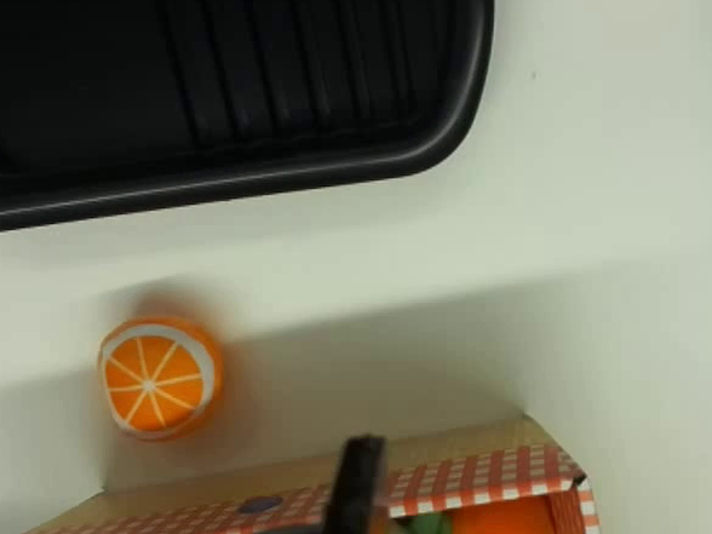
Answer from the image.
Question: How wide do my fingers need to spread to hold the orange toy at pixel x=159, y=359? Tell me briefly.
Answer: It's about 0.051 m across.

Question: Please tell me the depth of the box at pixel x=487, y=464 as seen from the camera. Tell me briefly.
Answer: The camera is 0.353 m from the box at pixel x=487, y=464.

